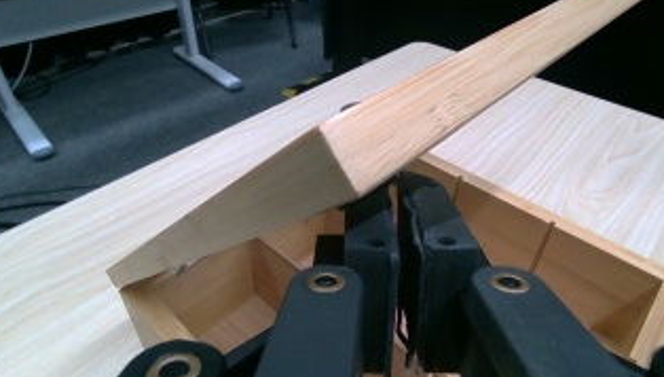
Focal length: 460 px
Compare point (89, 200) with point (292, 126): which one is closer to the camera? Reply in plain English. The nearer to the camera, of point (89, 200) and point (292, 126), is point (89, 200).
